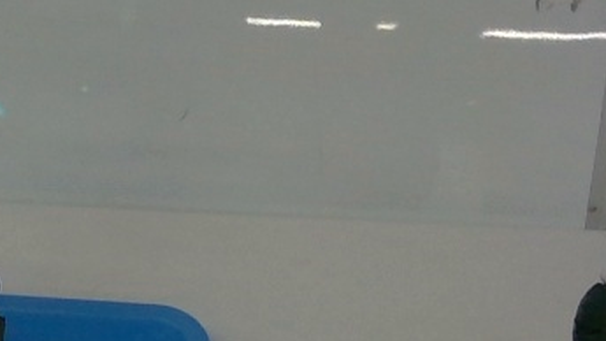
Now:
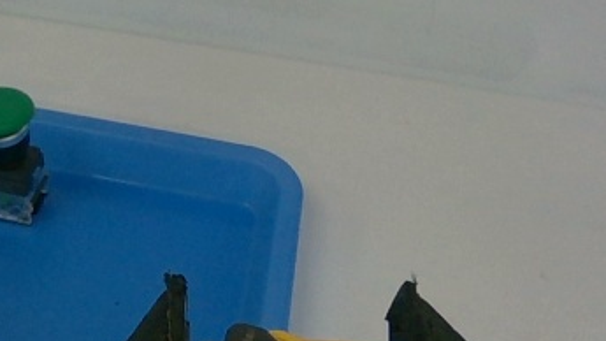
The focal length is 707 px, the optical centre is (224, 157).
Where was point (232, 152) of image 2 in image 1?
[138, 312]
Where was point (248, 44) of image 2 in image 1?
[152, 200]
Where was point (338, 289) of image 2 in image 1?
out of view
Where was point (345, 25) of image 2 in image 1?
[241, 173]
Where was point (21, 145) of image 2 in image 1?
out of view
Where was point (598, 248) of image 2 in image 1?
out of view
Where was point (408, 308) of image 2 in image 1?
on the gripper
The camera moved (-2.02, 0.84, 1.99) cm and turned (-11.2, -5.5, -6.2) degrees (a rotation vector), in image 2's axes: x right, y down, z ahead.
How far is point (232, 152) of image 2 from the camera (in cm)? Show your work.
Match in image 1: (138, 312)
Lens distortion: small
Corrected for the turn = (138, 312) rotated by (11.2, 5.5, 6.2) degrees = (199, 165)
Parallax in x = 199 − 232 = -33 px
Pixels from centre = 199 − 224 = -25 px
Depth = (focal length × move right − pixels from centre × move ahead) / parallax = (707 × (-2.02) − (-25) × 1.99) / (-33) = (-1428.14 − (-49.75)) / (-33) = -1378.39 / (-33) = 41.8 cm
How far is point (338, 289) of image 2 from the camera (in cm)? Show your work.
Match in image 1: out of view, so can't triangulate
Estimated depth ≈ 39.6 cm
